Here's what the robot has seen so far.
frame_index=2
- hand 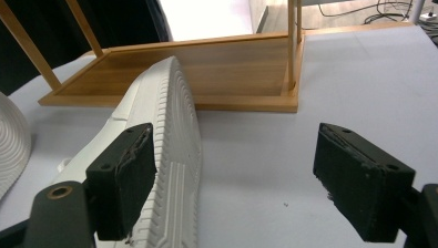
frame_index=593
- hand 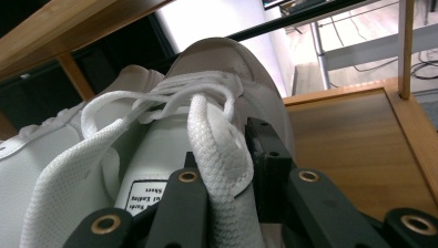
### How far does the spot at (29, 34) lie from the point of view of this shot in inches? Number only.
5.3

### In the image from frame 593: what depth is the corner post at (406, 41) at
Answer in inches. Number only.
9.3

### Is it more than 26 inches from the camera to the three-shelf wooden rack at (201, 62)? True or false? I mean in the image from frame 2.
False.

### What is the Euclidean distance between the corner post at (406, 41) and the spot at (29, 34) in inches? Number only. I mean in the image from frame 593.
12.1

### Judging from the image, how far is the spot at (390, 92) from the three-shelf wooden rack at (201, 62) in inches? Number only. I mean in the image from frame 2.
11.3

